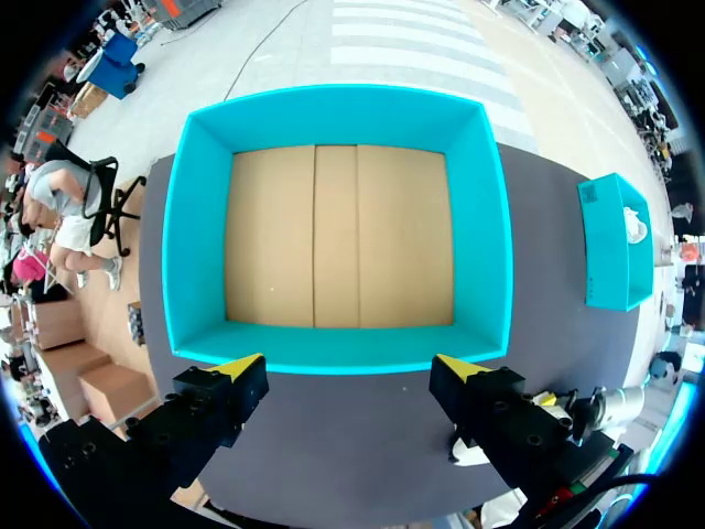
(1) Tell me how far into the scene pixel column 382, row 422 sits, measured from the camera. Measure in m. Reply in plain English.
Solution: From the viewpoint of this photo, pixel column 382, row 422 is 0.339 meters away.
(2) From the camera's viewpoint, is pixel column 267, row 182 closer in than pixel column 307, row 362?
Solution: No.
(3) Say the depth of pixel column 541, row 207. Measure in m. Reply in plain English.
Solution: The camera sees pixel column 541, row 207 at a depth of 0.341 meters.
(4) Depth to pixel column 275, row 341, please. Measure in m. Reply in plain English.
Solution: From the viewpoint of this photo, pixel column 275, row 341 is 0.266 meters away.
